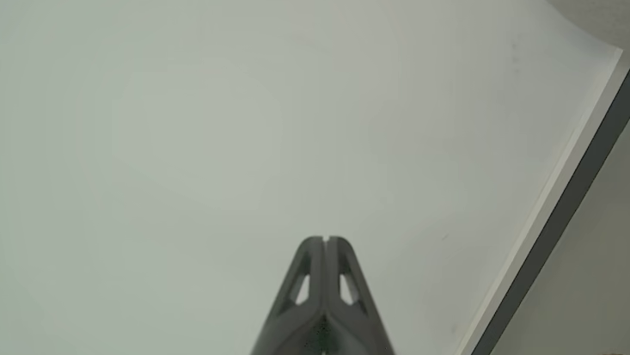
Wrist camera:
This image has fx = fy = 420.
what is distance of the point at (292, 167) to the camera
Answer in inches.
It's roughly 24.2 inches from the lens.
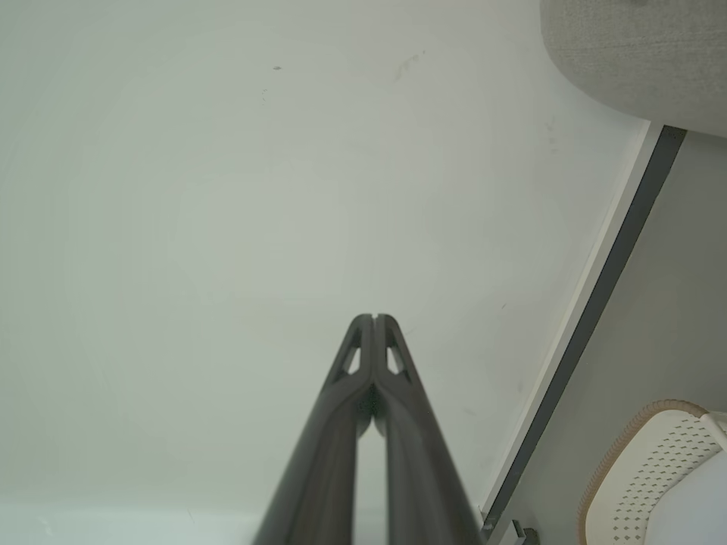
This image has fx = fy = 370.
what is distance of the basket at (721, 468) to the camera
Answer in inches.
It's roughly 15.0 inches from the lens.
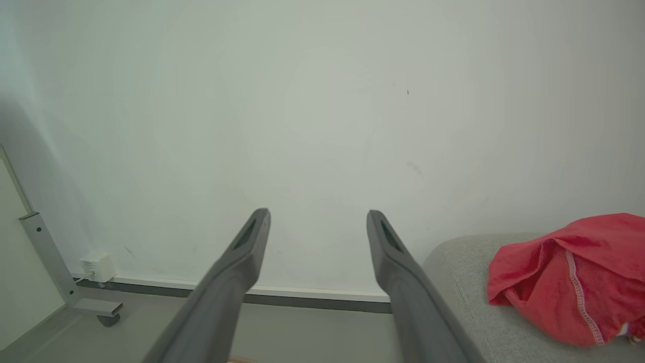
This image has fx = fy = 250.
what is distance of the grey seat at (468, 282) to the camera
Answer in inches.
It's roughly 13.8 inches from the lens.
